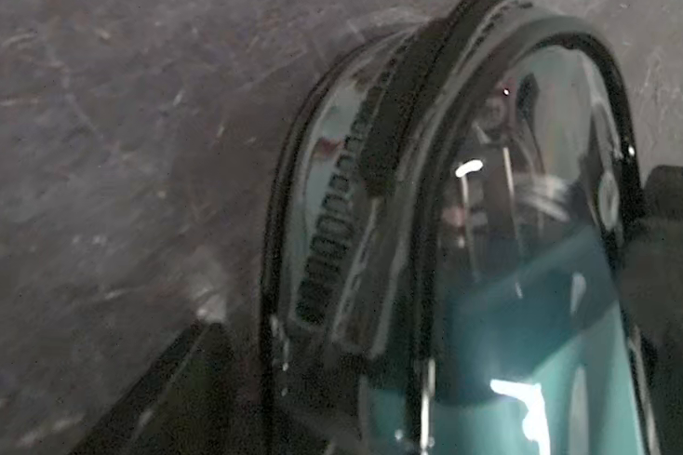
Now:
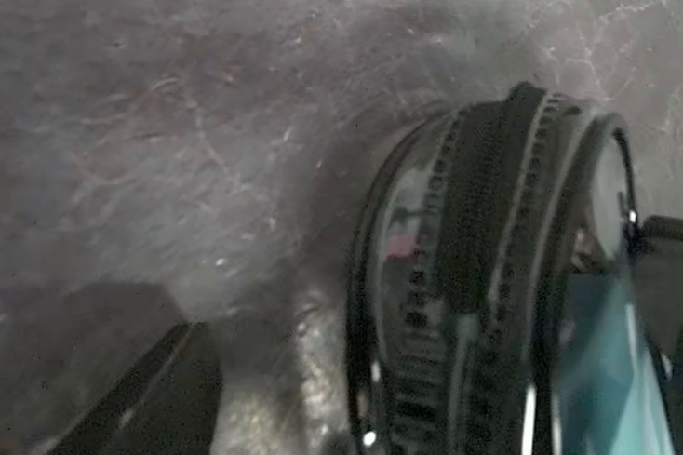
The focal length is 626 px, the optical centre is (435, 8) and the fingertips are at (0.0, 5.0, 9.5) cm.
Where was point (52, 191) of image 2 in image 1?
out of view
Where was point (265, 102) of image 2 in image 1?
[151, 61]
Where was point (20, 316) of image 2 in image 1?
out of view
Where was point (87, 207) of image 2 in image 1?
out of view
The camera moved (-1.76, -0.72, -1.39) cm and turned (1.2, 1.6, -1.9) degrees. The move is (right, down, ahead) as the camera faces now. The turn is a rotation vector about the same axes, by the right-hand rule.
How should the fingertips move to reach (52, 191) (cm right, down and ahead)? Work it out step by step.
Match in image 1: out of view, so can't triangulate
Depth by eye ≈ 8.9 cm
Right of the camera ≈ -5.4 cm
Down from the camera ≈ 2.4 cm
From the fingertips = (right, down, depth) − fingertips = (-5.4, 2.4, 8.9) − (0.0, 5.0, 9.5) = (-5.4, -2.6, -0.6) cm
Between the fingers? no
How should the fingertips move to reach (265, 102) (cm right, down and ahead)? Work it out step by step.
Match in image 1: (151, 61)
Lens distortion: small
Without the rotation = (151, 61) rotated by (-1.2, -1.6, 1.9) degrees = (127, 65)
Parallax in x = 127 − 265 = -138 px
Pixels from centre = 127 − 435 = -308 px
Depth = (focal length × move right − pixels from centre × move ahead) ÷ parallax = (626 × (-1.76) − (-308) × (-1.39)) ÷ (-138) = (-1101.76 − 428.12) ÷ (-138) = -1529.88 ÷ (-138) = 11.1 cm
Right of the camera = (x − centre x) × depth ÷ focal length = (265 − 435) × 11.1 ÷ 626 = -3.0 cm
Down from the camera = (y − centre y) × depth ÷ focal length = (102 − 8) × 11.1 ÷ 626 = 1.7 cm
From the fingertips = (right, down, depth) − fingertips = (-3.0, 1.7, 11.1) − (0.0, 5.0, 9.5) = (-3.0, -3.3, 1.6) cm
Between the fingers? no
